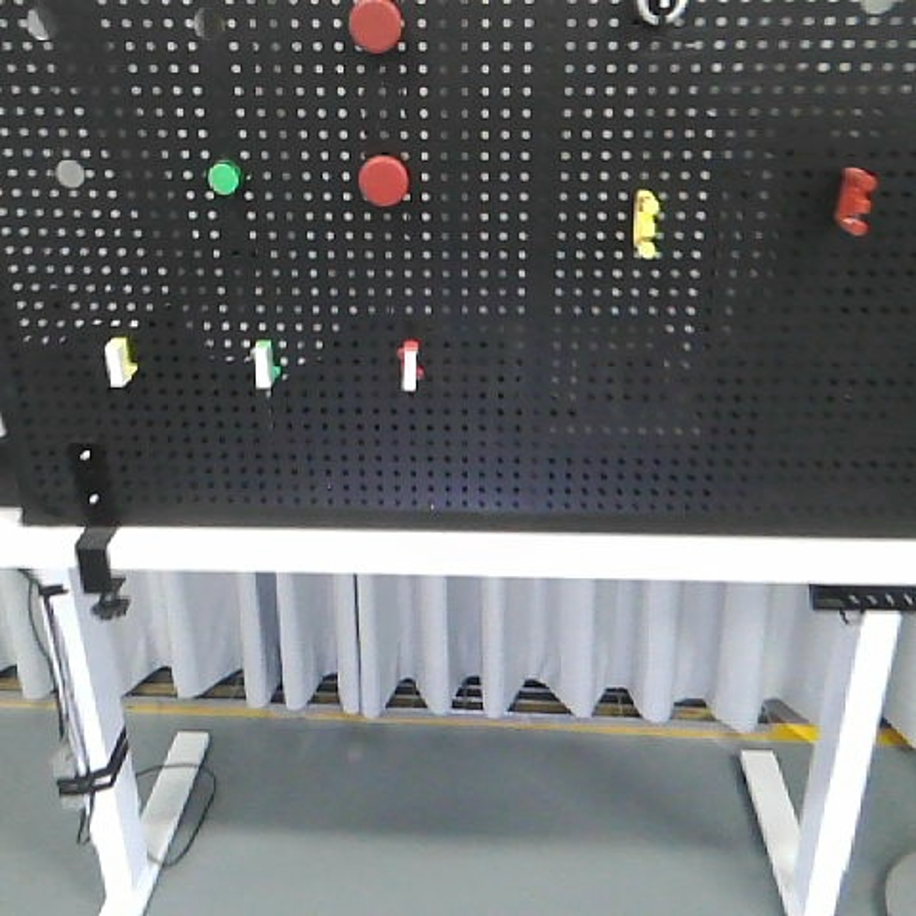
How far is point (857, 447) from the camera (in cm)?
86.0
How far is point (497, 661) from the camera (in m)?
1.79
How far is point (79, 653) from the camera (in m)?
1.30
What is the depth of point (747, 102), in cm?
74.4
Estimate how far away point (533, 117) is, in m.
0.75
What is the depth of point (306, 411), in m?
0.87
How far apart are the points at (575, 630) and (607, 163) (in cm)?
117.2
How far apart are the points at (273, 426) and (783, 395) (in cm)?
46.1
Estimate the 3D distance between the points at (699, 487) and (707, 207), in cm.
26.1
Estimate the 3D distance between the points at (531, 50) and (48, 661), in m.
1.61
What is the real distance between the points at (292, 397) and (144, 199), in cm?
20.7
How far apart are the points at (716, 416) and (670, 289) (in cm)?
12.7
